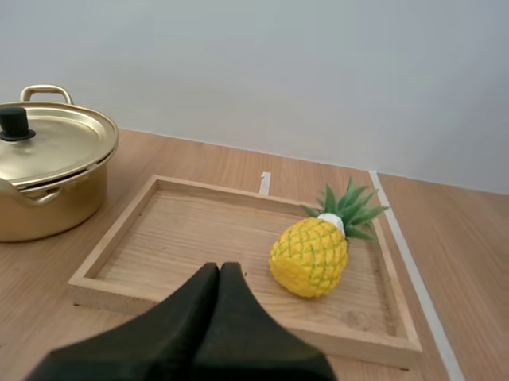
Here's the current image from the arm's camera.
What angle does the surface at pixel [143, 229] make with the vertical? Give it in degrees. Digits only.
89
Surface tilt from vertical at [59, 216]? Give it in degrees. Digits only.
11
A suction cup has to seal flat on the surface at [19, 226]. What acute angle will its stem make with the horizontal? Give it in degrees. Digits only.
12
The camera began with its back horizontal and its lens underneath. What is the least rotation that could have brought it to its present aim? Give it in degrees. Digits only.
56
